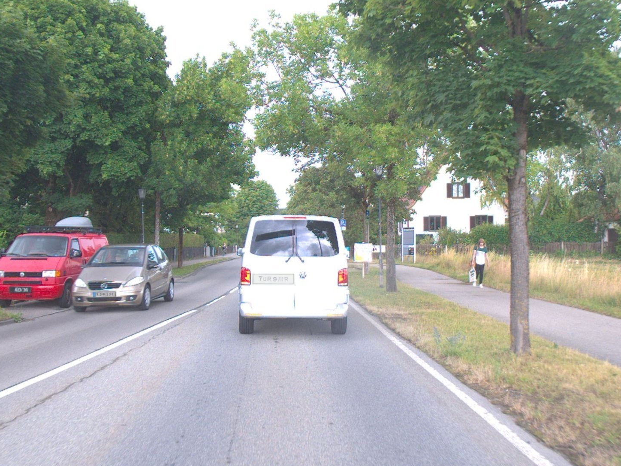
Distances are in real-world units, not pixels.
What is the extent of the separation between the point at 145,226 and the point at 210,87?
14595 mm

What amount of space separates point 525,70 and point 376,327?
6105mm

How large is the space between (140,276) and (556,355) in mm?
10826

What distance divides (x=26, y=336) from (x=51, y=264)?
5.55 metres

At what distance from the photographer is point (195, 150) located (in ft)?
106

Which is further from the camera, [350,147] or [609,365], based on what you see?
[350,147]

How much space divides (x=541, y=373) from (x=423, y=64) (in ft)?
13.6

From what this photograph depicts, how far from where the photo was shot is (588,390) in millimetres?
7170

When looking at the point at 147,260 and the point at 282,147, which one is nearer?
the point at 147,260

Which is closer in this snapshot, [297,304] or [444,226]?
[297,304]

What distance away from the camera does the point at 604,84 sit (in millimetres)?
7526

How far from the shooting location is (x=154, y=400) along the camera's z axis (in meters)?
6.91

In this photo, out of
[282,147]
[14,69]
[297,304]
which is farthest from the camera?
[282,147]

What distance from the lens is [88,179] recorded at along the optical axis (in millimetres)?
34561

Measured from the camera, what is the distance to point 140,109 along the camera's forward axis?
1269 inches

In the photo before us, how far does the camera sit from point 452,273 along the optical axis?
32.2 metres

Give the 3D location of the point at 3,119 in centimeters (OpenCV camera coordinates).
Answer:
(-610, -215, 1375)

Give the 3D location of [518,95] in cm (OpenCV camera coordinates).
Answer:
(268, -170, 898)

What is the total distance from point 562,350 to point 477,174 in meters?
2.83

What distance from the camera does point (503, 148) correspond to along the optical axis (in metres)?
8.75

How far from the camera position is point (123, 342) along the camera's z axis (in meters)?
11.0

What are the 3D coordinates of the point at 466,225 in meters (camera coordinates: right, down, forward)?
(13.45, -0.65, 59.80)

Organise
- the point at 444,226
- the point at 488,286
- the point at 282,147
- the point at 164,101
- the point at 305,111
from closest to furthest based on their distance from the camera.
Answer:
1. the point at 305,111
2. the point at 282,147
3. the point at 488,286
4. the point at 164,101
5. the point at 444,226
